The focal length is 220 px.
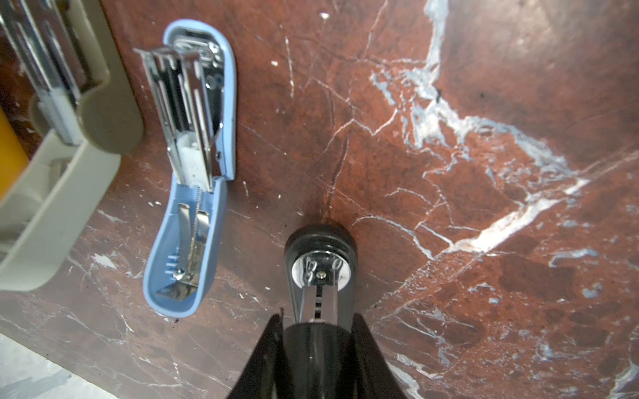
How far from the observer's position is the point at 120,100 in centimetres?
9.6

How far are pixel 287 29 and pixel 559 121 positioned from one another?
9.8 cm

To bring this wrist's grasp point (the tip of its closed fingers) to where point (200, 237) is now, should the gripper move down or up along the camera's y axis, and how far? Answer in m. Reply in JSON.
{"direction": "up", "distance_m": 0.033}

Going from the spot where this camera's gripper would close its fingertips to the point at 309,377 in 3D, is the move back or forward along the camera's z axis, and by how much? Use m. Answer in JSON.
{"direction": "back", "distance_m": 0.032}

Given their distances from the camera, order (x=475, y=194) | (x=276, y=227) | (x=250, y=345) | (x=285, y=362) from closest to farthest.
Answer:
(x=285, y=362) → (x=475, y=194) → (x=276, y=227) → (x=250, y=345)

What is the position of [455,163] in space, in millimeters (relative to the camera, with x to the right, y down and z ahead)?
(55, -13, 89)

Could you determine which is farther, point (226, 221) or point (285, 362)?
point (226, 221)

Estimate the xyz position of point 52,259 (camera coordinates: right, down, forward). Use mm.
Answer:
(-99, 21, 83)

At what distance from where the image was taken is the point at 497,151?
0.276 ft

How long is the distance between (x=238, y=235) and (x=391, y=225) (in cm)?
8.8

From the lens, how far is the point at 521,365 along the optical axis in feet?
0.45

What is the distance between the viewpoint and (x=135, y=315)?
0.710 ft

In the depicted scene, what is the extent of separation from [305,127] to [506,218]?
9.3 centimetres

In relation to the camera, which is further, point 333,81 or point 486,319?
point 486,319

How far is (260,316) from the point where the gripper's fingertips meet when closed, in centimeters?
9.6

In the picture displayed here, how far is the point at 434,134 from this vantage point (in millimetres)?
86

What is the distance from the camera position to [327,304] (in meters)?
0.09

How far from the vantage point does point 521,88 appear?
0.07 meters

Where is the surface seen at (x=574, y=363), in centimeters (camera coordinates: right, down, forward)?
(14.6, 8.8, 12.7)

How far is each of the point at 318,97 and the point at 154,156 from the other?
0.09 metres

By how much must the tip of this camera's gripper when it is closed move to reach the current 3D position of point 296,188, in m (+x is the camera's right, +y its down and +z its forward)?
(-0.010, -0.056, 0.016)

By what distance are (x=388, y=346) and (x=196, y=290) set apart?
0.429 ft

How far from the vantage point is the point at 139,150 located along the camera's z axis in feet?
0.39

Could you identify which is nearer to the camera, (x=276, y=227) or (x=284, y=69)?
(x=284, y=69)

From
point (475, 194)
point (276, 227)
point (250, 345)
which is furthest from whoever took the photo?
point (250, 345)

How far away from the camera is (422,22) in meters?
0.07

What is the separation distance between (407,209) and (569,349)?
12.3 centimetres
